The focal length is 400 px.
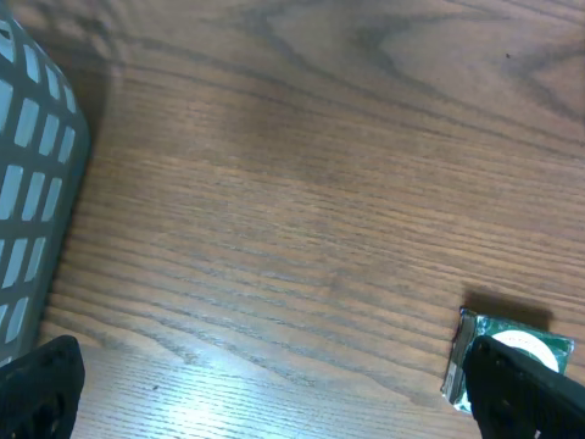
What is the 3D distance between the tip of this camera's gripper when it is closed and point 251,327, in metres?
0.187

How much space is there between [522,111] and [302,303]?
210 mm

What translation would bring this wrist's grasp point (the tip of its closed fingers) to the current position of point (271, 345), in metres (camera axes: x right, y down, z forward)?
(-0.009, 0.054, 0.180)

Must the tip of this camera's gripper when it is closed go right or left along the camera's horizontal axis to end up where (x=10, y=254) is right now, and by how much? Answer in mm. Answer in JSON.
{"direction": "left", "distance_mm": 137}

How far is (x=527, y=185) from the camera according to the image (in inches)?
11.45

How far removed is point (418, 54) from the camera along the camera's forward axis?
29.4 centimetres

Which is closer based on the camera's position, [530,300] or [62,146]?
[62,146]

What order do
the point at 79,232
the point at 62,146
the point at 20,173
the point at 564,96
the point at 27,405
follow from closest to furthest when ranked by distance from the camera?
the point at 27,405, the point at 20,173, the point at 62,146, the point at 79,232, the point at 564,96

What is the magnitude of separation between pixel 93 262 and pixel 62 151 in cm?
8.6

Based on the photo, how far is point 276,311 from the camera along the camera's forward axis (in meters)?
0.277

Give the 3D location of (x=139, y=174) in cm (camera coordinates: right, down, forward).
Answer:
(-11.0, -3.2, 27.9)

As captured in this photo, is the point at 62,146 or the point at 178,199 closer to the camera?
the point at 62,146

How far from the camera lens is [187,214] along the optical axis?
0.913ft

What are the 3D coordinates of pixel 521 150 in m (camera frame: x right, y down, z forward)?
(0.164, -0.049, 0.292)

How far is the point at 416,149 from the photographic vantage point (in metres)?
0.289

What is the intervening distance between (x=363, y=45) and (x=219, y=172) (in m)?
0.140

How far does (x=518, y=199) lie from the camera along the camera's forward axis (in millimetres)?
290

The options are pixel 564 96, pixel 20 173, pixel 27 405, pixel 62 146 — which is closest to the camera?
pixel 27 405

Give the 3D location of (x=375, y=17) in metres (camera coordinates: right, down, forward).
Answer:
(0.061, -0.149, 0.295)

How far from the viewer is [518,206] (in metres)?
0.289

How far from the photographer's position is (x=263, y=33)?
0.951 ft

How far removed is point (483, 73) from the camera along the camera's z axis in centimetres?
29.5

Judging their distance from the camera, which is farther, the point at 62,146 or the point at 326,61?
the point at 326,61

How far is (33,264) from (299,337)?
0.174 m

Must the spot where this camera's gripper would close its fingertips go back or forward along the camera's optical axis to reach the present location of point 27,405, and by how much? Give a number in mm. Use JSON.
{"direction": "back", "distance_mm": 21}

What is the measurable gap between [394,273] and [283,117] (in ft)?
0.447

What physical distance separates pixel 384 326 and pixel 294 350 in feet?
0.214
